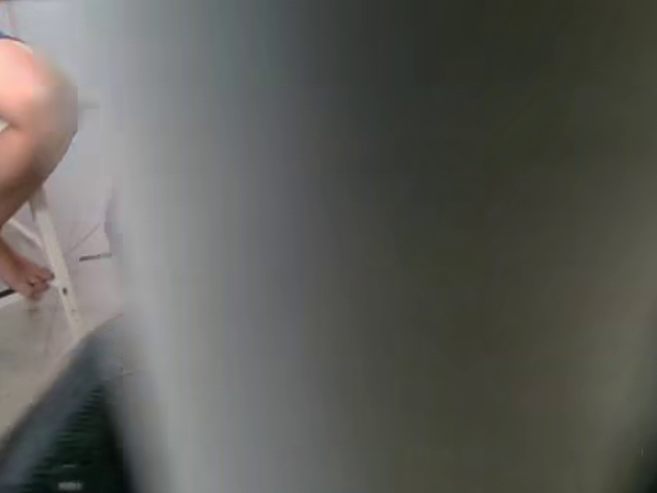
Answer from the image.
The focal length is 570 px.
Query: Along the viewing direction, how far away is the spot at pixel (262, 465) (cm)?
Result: The depth is 6.7 cm.
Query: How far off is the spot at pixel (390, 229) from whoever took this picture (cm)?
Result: Depth: 5.6 cm.
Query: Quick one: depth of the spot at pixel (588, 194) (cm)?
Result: Maybe 4.5 cm.
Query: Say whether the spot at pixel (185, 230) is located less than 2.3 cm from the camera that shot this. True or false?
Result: False
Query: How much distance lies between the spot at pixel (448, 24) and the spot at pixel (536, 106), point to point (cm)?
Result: Best guess: 1.1 cm.
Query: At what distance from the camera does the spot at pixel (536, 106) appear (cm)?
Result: The spot at pixel (536, 106) sits about 4.6 cm away.
